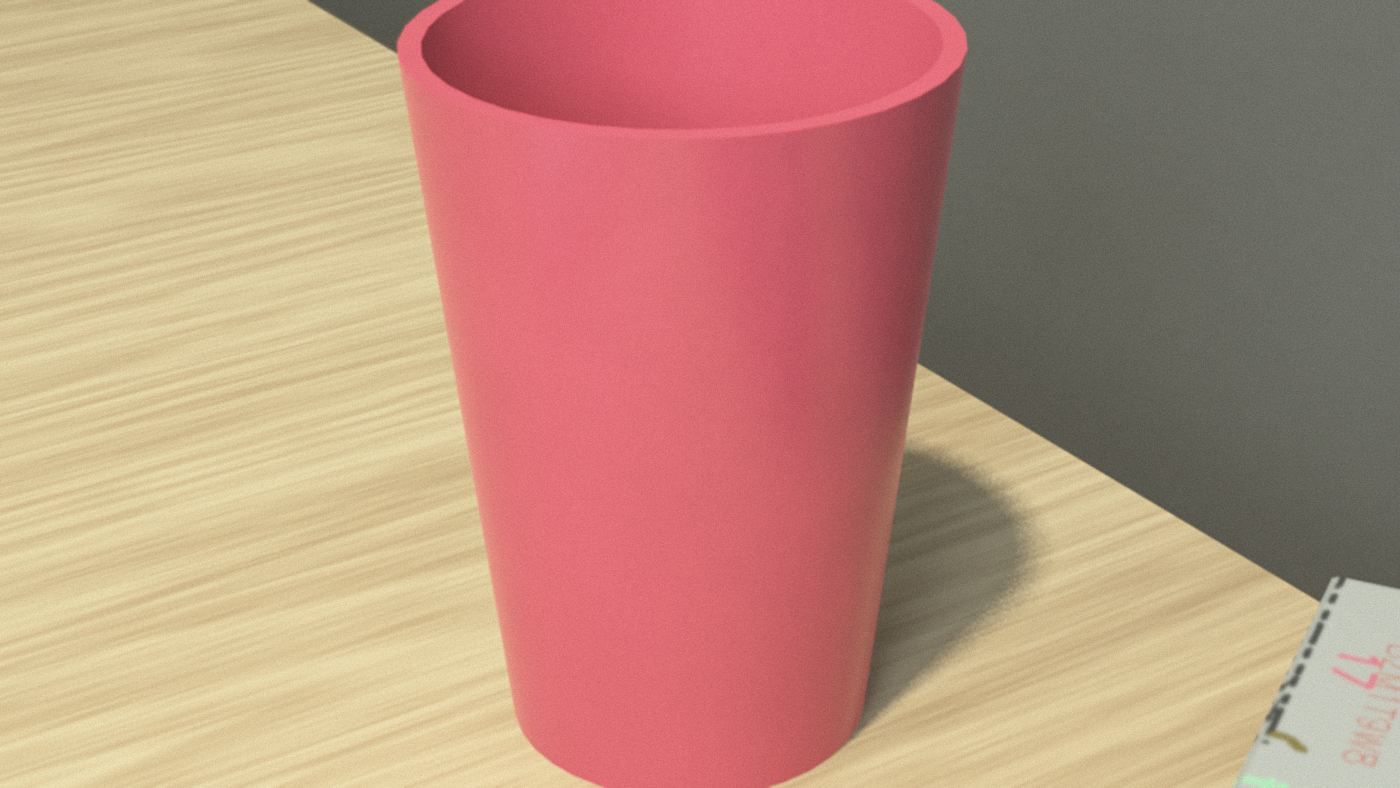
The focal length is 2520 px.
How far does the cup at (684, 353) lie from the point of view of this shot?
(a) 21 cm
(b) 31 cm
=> (b) 31 cm
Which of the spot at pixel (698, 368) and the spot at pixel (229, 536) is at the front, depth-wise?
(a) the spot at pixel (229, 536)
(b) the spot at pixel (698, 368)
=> (b) the spot at pixel (698, 368)
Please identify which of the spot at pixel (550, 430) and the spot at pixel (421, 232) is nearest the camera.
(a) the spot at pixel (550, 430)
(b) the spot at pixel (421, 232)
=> (a) the spot at pixel (550, 430)
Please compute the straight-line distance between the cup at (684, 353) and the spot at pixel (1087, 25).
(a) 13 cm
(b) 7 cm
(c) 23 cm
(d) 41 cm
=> (d) 41 cm
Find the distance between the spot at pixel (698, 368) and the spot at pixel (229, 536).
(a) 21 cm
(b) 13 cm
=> (b) 13 cm
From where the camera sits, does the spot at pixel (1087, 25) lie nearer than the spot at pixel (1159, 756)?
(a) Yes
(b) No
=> (b) No
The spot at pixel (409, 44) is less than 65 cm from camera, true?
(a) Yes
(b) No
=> (a) Yes
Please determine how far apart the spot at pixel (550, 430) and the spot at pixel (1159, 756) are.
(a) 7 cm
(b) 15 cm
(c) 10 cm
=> (c) 10 cm
